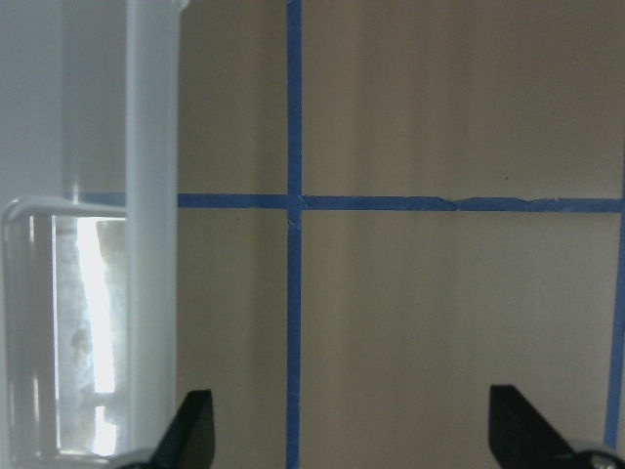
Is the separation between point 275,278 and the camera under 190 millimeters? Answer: nope
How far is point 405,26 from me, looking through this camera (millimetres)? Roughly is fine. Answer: ~307 millimeters
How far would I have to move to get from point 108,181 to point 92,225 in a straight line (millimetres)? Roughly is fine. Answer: ~34 millimeters
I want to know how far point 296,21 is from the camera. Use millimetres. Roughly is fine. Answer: ~307 millimeters
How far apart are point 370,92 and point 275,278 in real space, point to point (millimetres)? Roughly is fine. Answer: ~147 millimeters
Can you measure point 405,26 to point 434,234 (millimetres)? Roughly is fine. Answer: ~144 millimeters
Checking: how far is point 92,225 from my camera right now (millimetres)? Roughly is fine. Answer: ~320 millimeters
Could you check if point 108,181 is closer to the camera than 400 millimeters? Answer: yep
